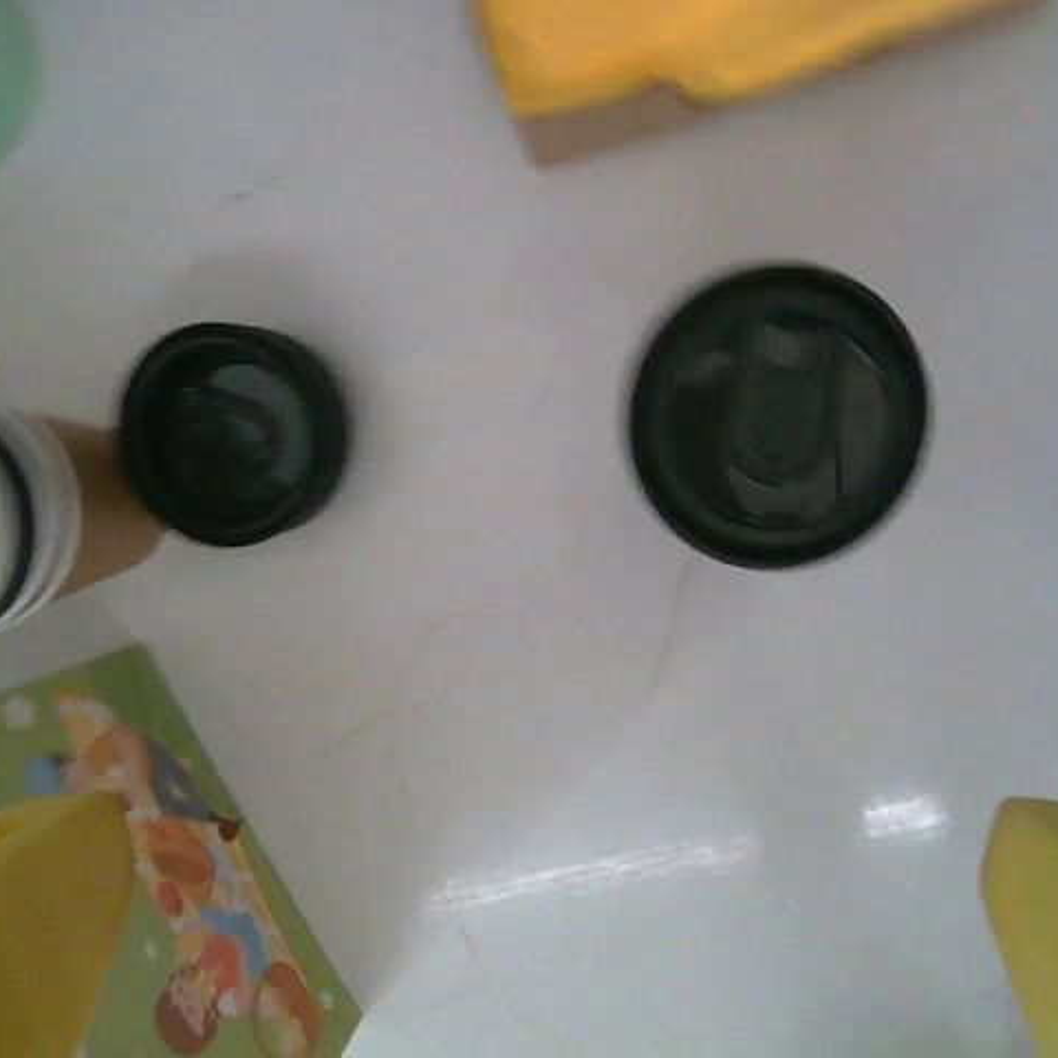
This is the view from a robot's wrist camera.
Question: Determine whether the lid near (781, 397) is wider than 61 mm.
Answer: Yes

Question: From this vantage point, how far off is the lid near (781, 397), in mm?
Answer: Approx. 235 mm

